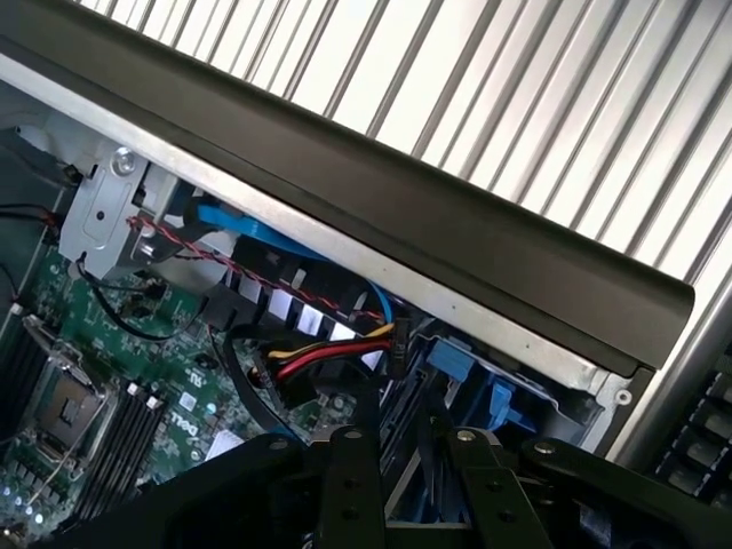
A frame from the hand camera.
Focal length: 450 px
the spot at 678,82 camera distance (metres) ... 0.296
the spot at 689,108 distance to camera (metres) ... 0.295
the spot at 611,71 camera distance (metres) ... 0.306
Euclidean distance the spot at 689,108 to the spot at 228,382 (metres) ... 0.379
farther from lens, the spot at 464,479 or the spot at 228,382 ... spot at 228,382
depth reading for the spot at 666,437 (metres) ... 0.279
